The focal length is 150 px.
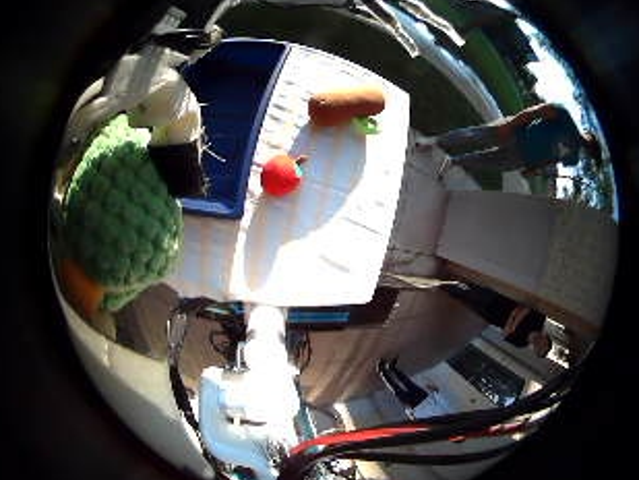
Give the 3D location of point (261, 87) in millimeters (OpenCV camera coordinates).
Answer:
(-148, -354, 251)

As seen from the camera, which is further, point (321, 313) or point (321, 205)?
point (321, 313)

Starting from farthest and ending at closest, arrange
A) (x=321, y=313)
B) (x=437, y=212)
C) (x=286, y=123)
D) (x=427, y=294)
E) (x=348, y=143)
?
1. (x=427, y=294)
2. (x=437, y=212)
3. (x=321, y=313)
4. (x=348, y=143)
5. (x=286, y=123)

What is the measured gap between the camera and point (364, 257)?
42.2 centimetres

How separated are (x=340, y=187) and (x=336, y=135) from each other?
13.2cm

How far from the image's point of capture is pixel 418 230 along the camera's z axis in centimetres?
135.4

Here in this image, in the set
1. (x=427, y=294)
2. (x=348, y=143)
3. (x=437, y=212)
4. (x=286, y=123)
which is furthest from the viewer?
(x=427, y=294)

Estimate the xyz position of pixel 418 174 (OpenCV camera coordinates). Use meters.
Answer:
(0.945, -0.604, 1.219)

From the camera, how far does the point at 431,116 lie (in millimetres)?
1152

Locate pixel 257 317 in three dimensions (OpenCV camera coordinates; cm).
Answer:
(-16.0, 20.0, 36.8)

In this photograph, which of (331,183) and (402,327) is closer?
(331,183)

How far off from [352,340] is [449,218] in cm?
172.1

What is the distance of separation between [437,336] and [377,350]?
1.486 meters

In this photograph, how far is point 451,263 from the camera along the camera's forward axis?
136.9 centimetres

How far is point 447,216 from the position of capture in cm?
135.9

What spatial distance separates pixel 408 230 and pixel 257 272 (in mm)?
1380

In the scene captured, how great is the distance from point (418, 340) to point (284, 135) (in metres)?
3.009

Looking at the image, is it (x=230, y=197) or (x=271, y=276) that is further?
(x=271, y=276)

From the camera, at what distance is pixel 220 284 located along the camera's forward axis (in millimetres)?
348

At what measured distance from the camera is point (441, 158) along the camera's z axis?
4.085 ft

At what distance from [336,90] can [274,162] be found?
21.2cm

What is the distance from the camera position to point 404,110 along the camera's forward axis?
13.57 inches

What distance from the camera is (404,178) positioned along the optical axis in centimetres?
119.3
